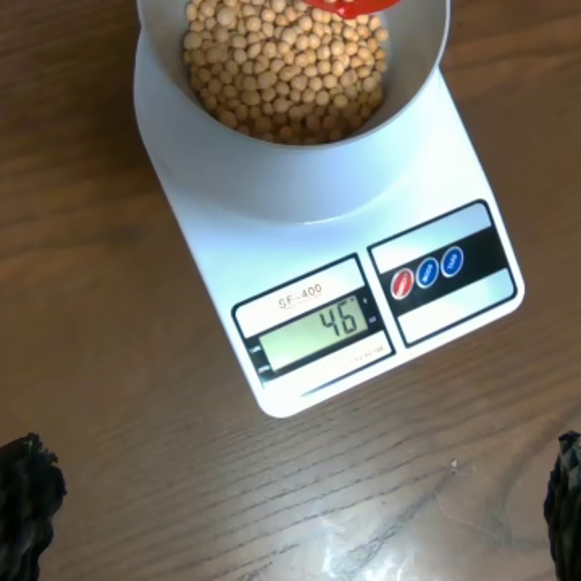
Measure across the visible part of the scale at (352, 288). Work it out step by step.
Actual size ≈ 15.0 cm
Edges: (186, 238), (460, 119)
Size in the image = √((460 − 186)² + (238 − 119)²) = 299 px
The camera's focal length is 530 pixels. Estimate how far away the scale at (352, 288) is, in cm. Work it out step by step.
Distance = focal length × actual size ÷ size in the image = 530 × 15.0 ÷ 299 = 26.6 cm
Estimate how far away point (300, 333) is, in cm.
25.7
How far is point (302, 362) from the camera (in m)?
0.26
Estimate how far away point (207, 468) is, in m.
0.27
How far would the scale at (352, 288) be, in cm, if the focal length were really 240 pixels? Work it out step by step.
Distance = focal length × actual size ÷ size in the image = 240 × 15.0 ÷ 299 = 12.0 cm
